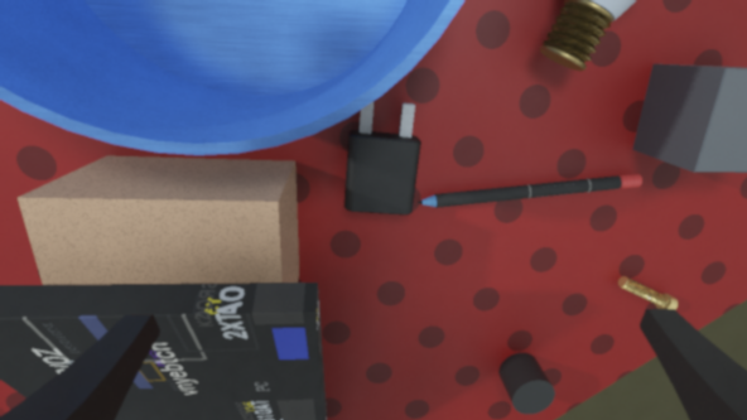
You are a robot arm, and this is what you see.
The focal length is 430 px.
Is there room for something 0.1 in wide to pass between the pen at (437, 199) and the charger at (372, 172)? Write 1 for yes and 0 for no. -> 1
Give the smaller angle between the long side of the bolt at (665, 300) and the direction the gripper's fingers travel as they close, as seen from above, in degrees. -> 29
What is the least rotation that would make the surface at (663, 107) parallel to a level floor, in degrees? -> 90
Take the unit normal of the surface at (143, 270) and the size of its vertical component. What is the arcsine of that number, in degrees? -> 90
